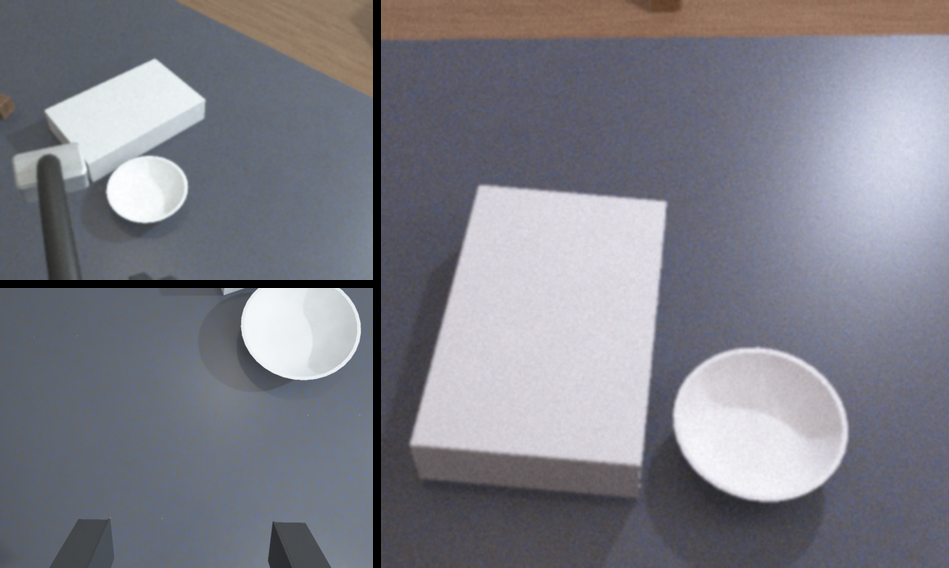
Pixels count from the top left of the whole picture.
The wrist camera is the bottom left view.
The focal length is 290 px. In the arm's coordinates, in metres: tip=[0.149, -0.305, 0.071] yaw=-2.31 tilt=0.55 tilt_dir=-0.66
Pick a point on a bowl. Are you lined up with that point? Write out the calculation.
Bowl: at (301, 330)
Where the gripper would land: (197, 515)
Offset right in the image ≈ 0.105 m
Offset up in the image ≈ 0.186 m
Image right, in the arm's axes = (cos(yaw), sin(yaw)) = (cos(-2.31), sin(-2.31)) = (-0.674, -0.739)
Image up, in the arm's axes = (-sin(yaw), cos(yaw)) = (0.739, -0.674)
Move = offset right * image right + offset up * image up = 0.105 * (-0.674, -0.739) + 0.186 * (0.739, -0.674) = (0.067, -0.203) m
New position = tip + move = (0.149, -0.305) + (0.067, -0.203) = (0.216, -0.508) m
Distance to move = sqrt(0.067^2 + (-0.203)^2) = 0.214 m
Lined up (within 0.02 m)? 0.214 >= 0.02, so no
